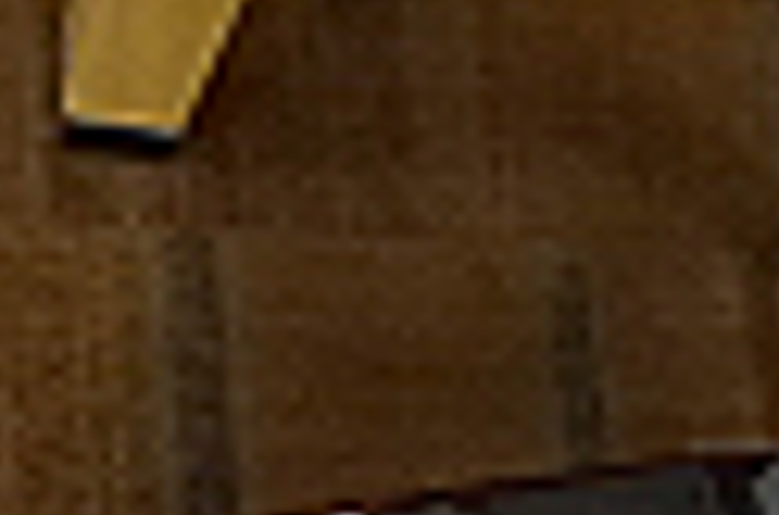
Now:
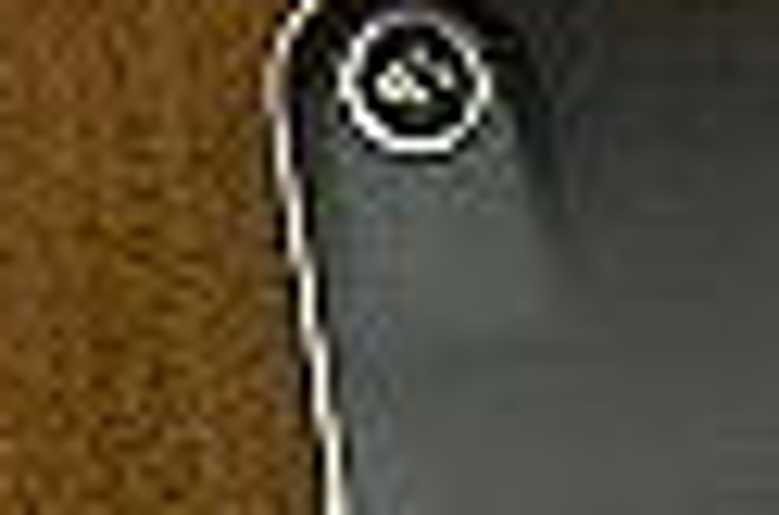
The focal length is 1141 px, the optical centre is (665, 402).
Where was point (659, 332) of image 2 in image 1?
out of view
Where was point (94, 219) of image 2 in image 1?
out of view
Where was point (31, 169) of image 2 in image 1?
out of view
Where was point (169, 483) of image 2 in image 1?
out of view
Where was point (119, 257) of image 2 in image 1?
out of view
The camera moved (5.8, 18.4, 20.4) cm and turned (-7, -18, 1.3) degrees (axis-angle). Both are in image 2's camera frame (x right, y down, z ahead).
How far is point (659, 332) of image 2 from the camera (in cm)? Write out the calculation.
Match in image 1: out of view, so can't triangulate
Depth by eye ≈ 44.2 cm
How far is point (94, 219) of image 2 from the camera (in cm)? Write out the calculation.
Match in image 1: out of view, so can't triangulate
Depth by eye ≈ 68.0 cm
